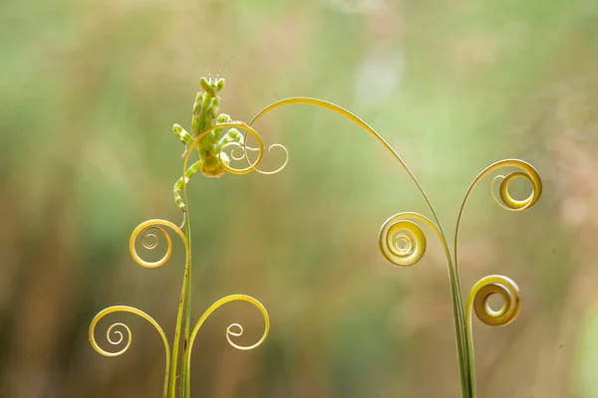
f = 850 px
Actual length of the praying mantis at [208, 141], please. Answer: 0.033 m
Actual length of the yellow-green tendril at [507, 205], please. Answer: 0.053 m
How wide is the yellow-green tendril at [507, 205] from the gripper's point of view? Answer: 0.017 m
